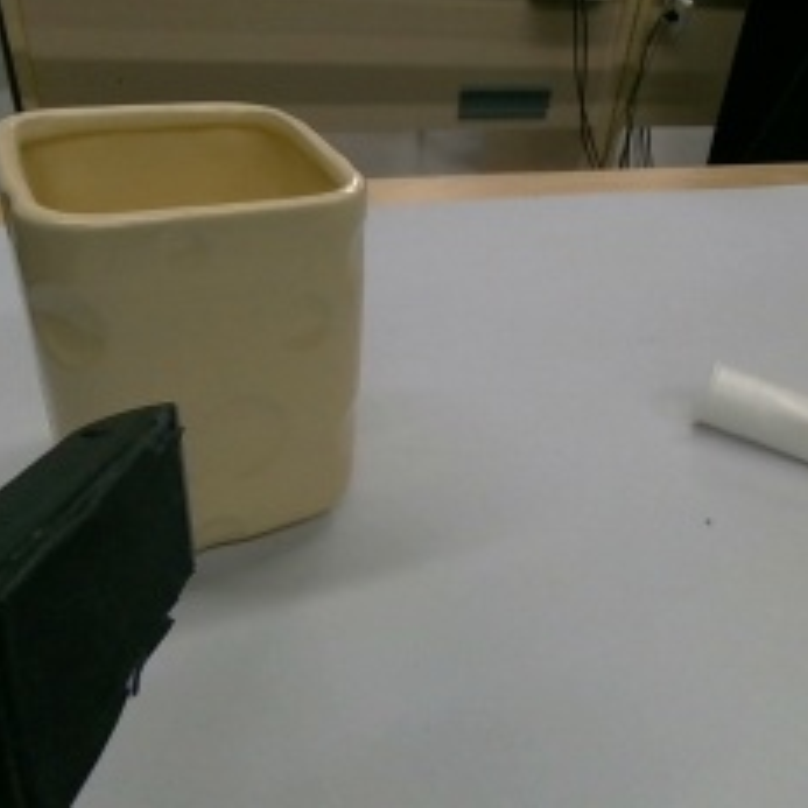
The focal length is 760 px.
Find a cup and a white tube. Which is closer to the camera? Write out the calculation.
Cup: pixel (211, 316), depth ≈ 18.0 cm
White tube: pixel (795, 424), depth ≈ 29.0 cm
Compare the depths: 18.0 < 29.0
Closer to the camera: cup
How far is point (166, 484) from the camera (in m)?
0.084
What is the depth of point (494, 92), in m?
1.532
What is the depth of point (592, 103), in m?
1.620
